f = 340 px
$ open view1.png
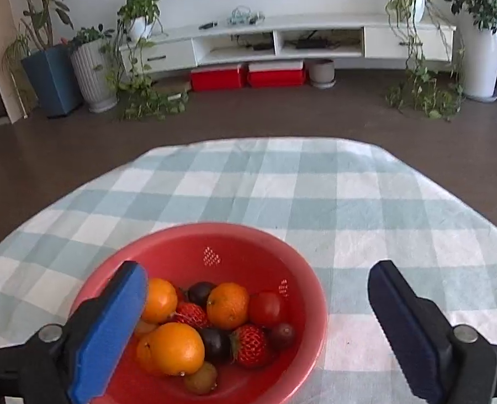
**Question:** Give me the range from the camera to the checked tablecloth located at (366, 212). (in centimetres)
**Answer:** about 37.1 centimeters

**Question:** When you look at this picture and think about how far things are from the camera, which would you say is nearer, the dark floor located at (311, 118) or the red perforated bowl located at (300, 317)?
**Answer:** the red perforated bowl

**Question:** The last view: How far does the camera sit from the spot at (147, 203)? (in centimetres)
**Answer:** about 44.1 centimeters

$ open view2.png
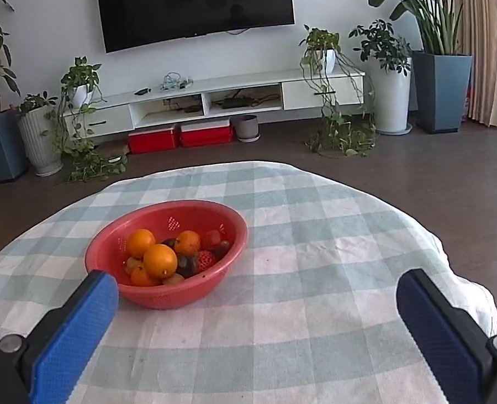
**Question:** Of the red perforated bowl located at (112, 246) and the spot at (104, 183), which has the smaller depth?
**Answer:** the red perforated bowl located at (112, 246)

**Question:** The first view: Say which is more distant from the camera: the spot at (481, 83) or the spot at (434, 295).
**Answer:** the spot at (481, 83)

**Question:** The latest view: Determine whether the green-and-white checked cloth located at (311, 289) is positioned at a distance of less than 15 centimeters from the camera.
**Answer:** no

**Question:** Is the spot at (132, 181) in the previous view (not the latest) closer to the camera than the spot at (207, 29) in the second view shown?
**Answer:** yes

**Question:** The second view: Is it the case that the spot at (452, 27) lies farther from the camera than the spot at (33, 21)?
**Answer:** no

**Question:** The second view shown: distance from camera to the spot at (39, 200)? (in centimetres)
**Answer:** about 188.0 centimeters

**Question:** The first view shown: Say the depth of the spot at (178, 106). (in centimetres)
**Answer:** about 195.3 centimeters

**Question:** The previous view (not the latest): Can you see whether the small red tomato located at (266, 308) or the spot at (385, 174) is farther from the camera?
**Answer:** the spot at (385, 174)

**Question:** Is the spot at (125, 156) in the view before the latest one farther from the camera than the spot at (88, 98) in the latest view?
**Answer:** no

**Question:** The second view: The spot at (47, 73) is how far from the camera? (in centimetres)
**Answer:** about 217.1 centimeters

